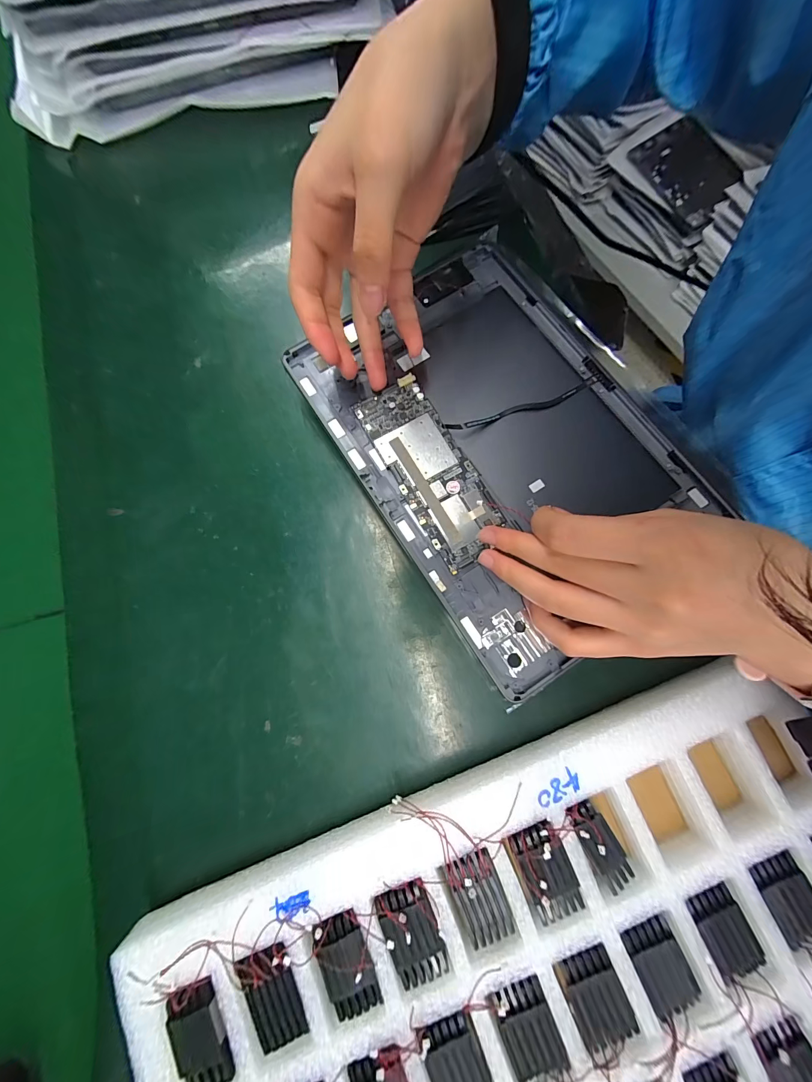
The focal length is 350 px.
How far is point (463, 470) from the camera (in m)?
0.211
